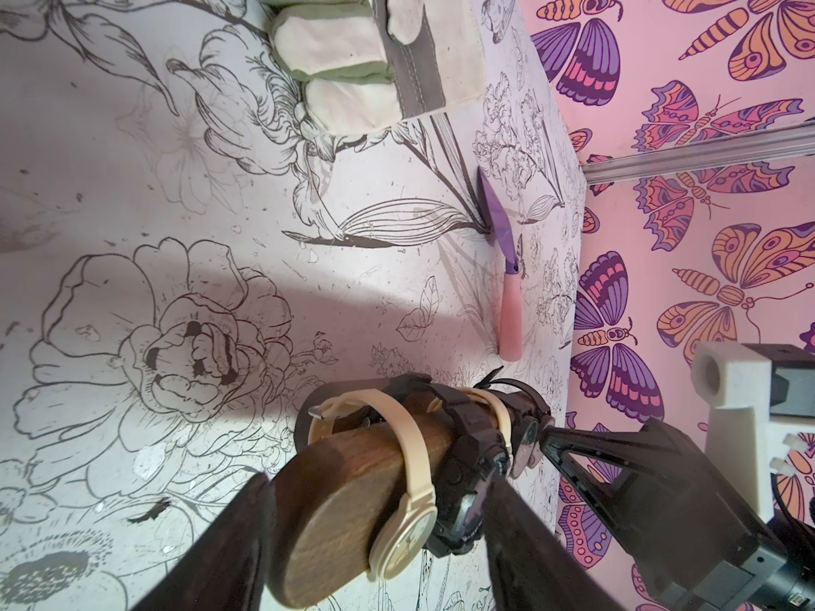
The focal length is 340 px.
Find: distance between gripper tips and the stand @ <347, 503>. Reply in plain English. Answer: Something like 2.2 centimeters.
